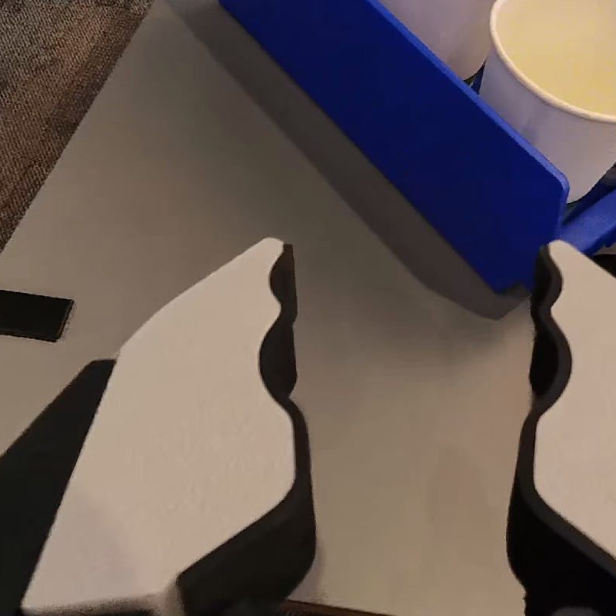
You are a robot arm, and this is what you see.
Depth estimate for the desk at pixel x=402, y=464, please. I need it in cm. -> 26.8 cm.
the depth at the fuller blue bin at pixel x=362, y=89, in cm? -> 30.8 cm.
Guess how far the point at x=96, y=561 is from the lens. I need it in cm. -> 7.1 cm.
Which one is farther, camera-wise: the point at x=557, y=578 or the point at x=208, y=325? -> The point at x=208, y=325.
